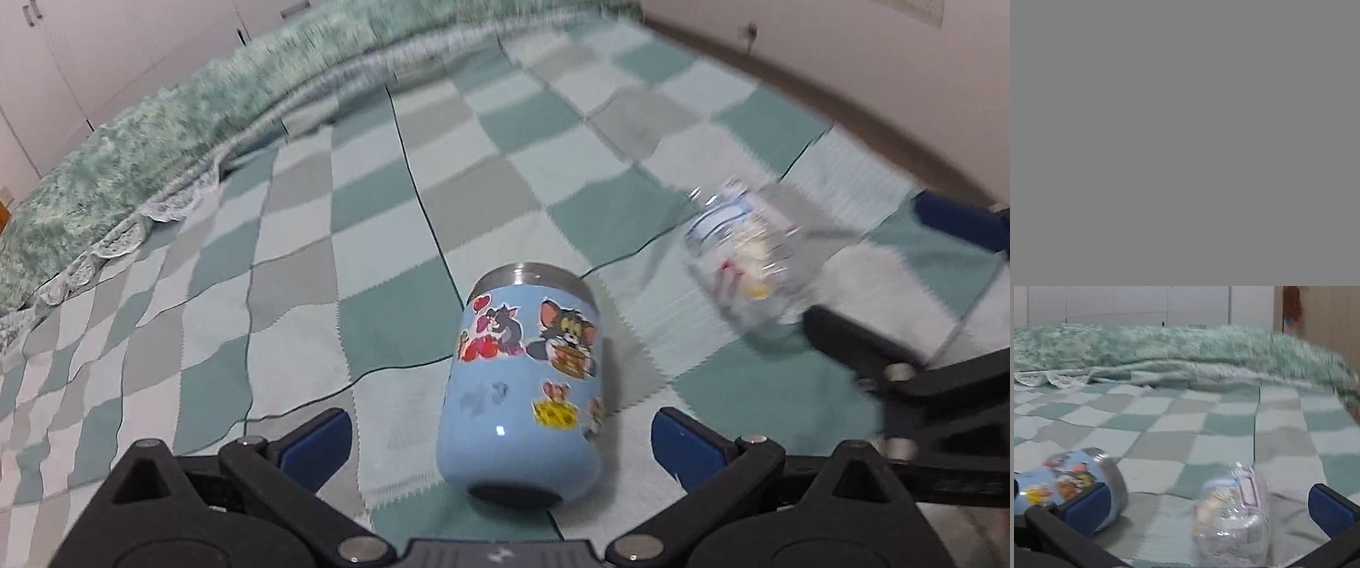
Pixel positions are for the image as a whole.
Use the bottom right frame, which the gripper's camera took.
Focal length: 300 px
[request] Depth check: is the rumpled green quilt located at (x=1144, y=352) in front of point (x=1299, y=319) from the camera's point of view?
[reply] yes
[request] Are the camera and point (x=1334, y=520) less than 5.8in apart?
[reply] yes
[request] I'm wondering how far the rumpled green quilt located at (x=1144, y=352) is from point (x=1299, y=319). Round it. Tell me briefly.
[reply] roughly 54in
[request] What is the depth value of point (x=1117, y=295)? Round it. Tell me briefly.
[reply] Somewhere near 80in.
